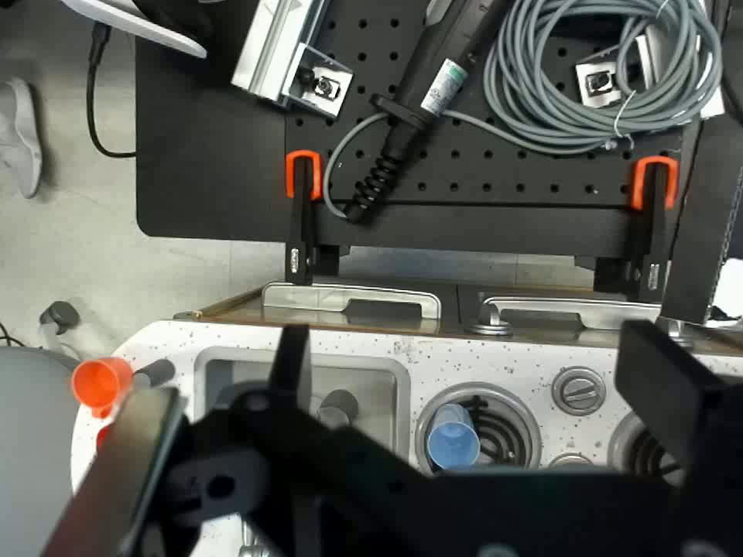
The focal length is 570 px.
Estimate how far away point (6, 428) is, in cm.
82.6
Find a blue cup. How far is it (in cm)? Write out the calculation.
Position in the image: (451, 442)
Edges: (428, 436), (477, 436)
Size in the image = 477 - 428 = 49 px
Actual size ≈ 4.8 cm
Distance from the camera = focal length × actual size / size in the image = 570 × 4.8 / 49 = 55.8 cm
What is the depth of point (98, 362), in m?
0.639
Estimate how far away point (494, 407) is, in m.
0.623
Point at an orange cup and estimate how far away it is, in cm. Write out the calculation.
Position in the image: (104, 376)
Edges: (82, 404), (118, 358)
Size in the image = √((118 - 82)² + (404 - 358)²) = 58 px
Actual size ≈ 6.4 cm
Distance from the camera = focal length × actual size / size in the image = 570 × 6.4 / 58 = 62.9 cm
